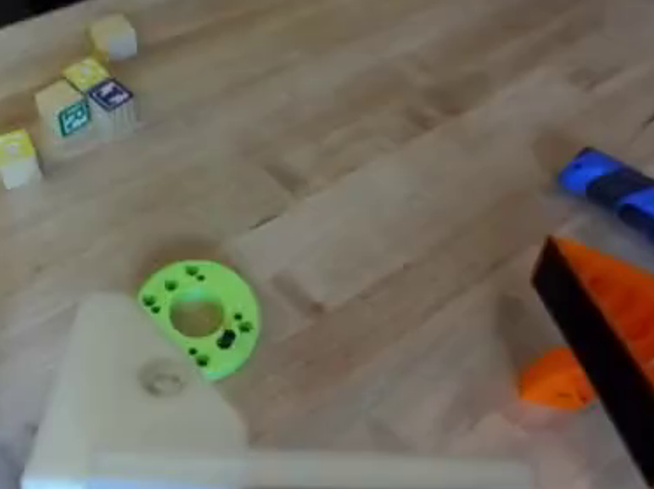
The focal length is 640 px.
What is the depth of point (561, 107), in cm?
62.6
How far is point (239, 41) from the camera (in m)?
0.65
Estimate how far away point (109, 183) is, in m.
0.54
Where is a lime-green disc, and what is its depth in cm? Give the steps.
Position in the image: (191, 284)
Edges: (163, 266), (250, 353)
Size in pixels = √((250 − 163)² + (353 − 266)²) = 123 px
True size ≈ 9.0 cm
Depth = focal length × true size / size in pixels = 640 × 9.0 / 123 = 46.8 cm
